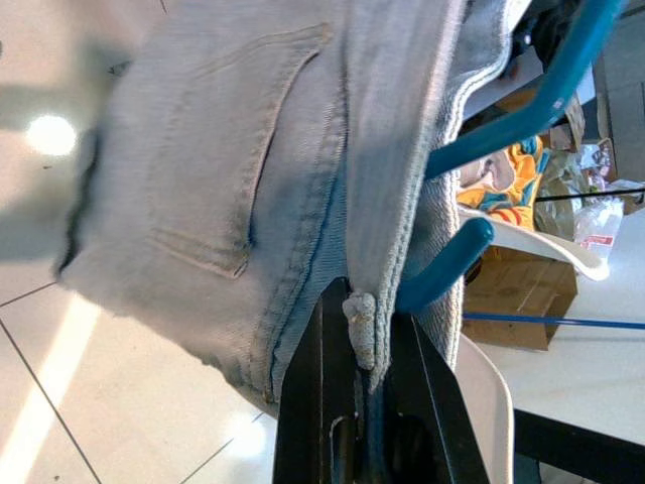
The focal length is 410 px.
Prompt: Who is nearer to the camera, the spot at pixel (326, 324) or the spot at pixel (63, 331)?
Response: the spot at pixel (326, 324)

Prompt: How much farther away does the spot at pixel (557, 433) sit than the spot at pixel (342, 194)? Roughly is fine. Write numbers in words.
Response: ninety-five centimetres

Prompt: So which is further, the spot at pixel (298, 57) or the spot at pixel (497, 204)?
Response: the spot at pixel (497, 204)

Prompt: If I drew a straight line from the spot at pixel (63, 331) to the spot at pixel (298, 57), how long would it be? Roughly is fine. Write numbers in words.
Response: eighty-two centimetres

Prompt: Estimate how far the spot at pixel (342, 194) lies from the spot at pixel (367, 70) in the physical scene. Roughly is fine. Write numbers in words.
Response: four centimetres

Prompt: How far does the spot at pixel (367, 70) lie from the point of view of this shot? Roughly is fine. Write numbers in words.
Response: twelve centimetres

